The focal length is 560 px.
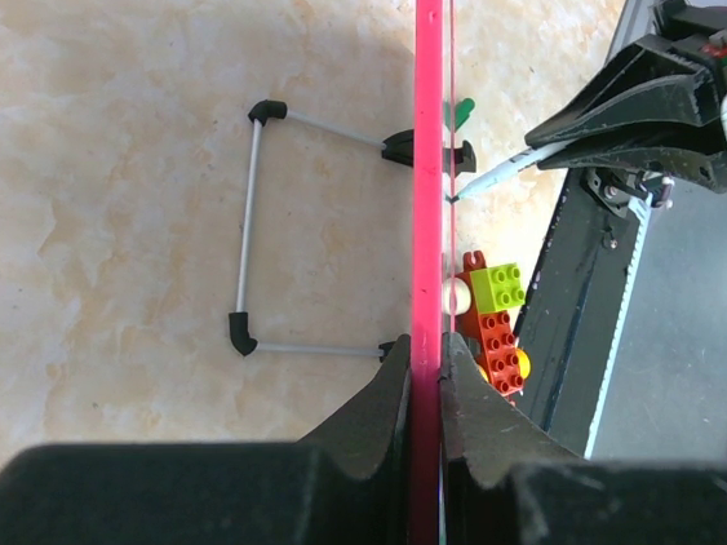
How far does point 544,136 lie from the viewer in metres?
0.309

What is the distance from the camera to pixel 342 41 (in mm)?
401

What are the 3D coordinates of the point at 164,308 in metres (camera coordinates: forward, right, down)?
(0.313, -0.106, 0.019)

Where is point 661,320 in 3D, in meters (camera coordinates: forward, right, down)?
(0.574, 0.325, 0.053)

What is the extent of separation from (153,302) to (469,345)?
0.681ft

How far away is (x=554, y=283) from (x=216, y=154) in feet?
1.013

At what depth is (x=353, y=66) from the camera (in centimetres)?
40.4

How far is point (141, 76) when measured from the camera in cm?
32.5

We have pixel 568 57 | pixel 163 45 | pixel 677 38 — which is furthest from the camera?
pixel 568 57

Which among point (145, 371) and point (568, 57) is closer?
point (145, 371)

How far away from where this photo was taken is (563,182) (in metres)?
0.523

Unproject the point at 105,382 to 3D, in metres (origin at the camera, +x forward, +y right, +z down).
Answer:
(0.294, -0.128, 0.055)

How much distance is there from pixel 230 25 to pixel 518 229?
0.274m

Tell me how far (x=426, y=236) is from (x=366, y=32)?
34.4cm

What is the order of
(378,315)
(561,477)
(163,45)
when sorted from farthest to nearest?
(378,315), (163,45), (561,477)

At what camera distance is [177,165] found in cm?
32.8

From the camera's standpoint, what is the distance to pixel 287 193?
0.362 metres

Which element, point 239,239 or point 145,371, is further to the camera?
point 239,239

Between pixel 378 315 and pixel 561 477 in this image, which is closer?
pixel 561 477

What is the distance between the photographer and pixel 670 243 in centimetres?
60.6

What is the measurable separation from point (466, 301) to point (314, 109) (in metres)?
0.170

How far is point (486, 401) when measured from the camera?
0.094 meters

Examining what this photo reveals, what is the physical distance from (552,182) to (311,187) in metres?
0.255
